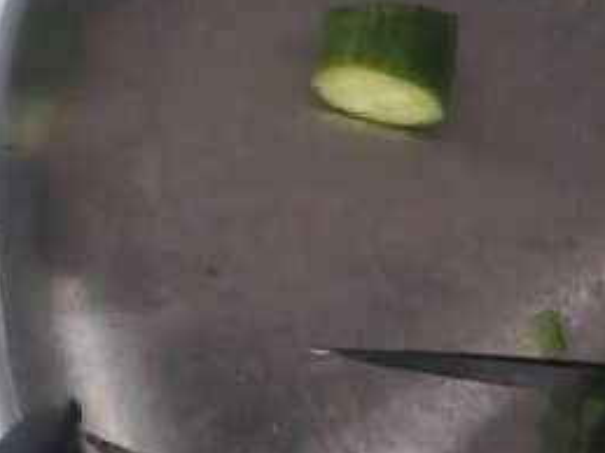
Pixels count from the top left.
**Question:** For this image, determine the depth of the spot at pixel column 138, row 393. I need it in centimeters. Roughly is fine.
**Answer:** About 19 centimeters

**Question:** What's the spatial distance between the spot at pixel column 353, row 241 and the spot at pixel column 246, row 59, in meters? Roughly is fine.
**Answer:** About 0.04 meters

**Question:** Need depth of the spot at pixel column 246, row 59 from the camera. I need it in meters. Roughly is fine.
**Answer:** About 0.20 meters

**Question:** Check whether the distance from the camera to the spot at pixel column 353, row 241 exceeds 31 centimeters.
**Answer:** No

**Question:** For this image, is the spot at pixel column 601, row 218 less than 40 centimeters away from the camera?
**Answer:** Yes

